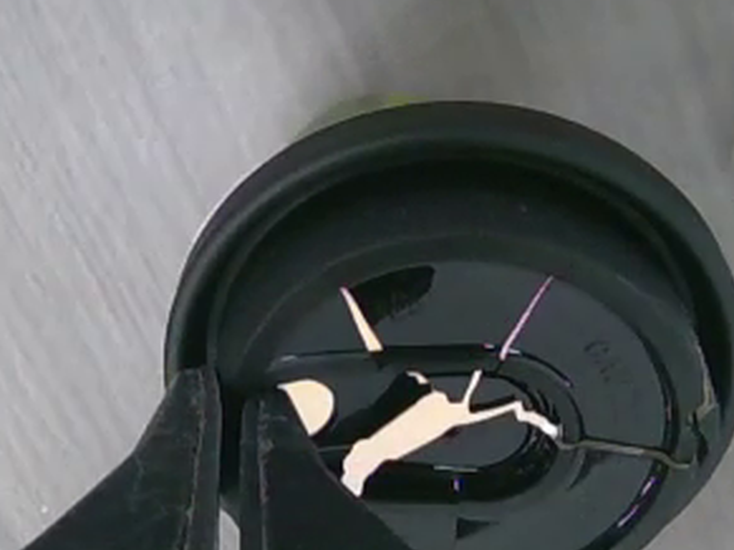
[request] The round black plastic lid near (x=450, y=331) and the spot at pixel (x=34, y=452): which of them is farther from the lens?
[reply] spot at pixel (x=34, y=452)
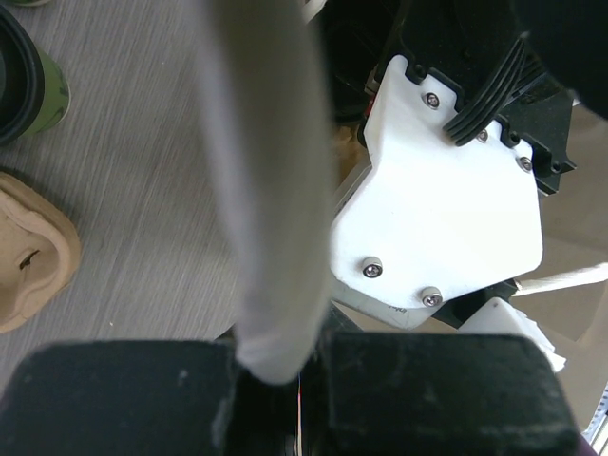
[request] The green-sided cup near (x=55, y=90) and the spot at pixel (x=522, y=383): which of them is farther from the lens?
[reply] green-sided cup near (x=55, y=90)
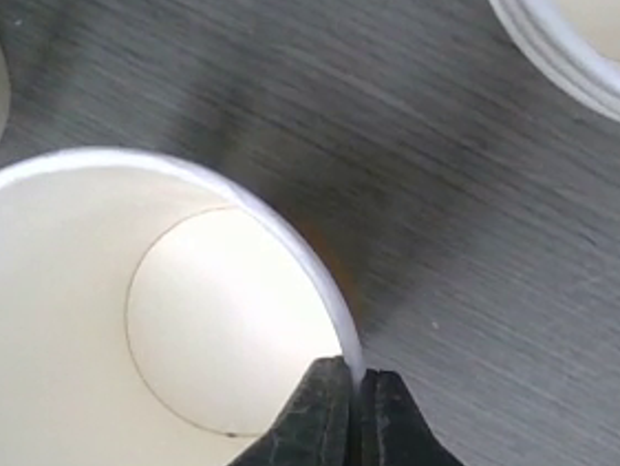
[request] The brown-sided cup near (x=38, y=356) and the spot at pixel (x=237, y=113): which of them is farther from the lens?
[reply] spot at pixel (x=237, y=113)
